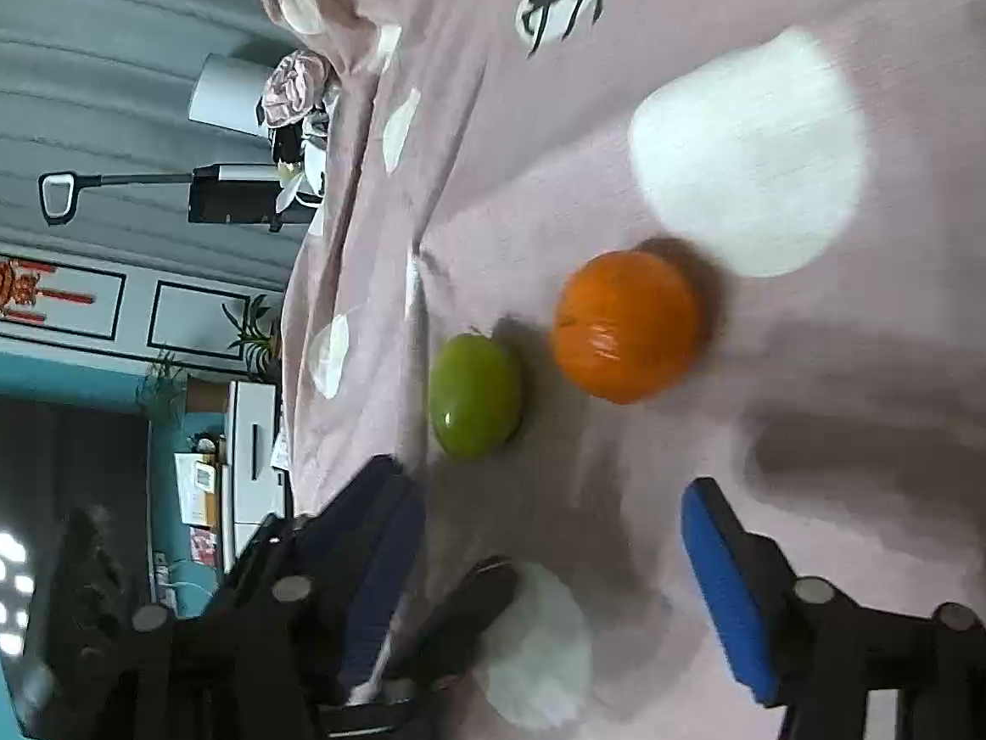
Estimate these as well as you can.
gripper aperture needed for the orange?
[1] 25 mm
[2] 40 mm
Answer: 2
Calculate the distance from the orange at x=630, y=320 to the pink cloth at x=903, y=67.
[1] 47 mm
[2] 23 mm
[3] 94 mm
Answer: 3
Say which is more distant from the camera: the pink cloth at x=903, y=67 or the orange.
[1] the pink cloth
[2] the orange
Answer: 2
